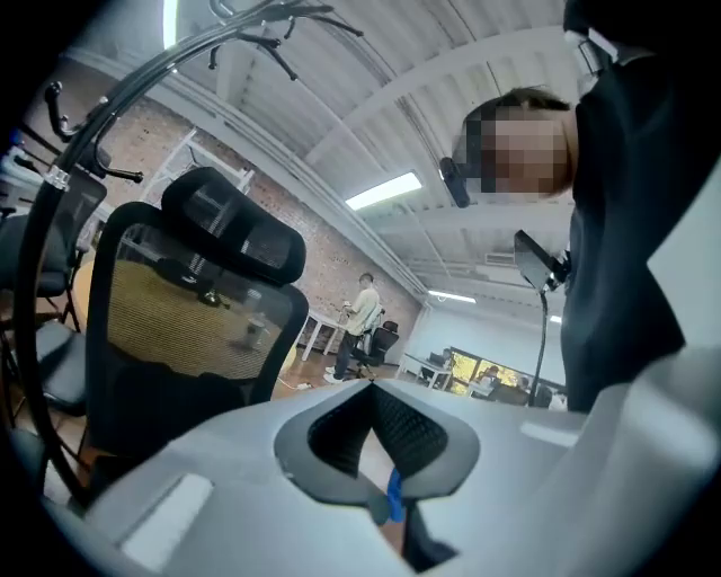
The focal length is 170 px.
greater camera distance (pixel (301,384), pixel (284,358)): Pixel (301,384).
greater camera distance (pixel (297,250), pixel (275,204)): Pixel (275,204).
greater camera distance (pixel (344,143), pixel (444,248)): Pixel (444,248).
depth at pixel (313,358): 9.1 feet.
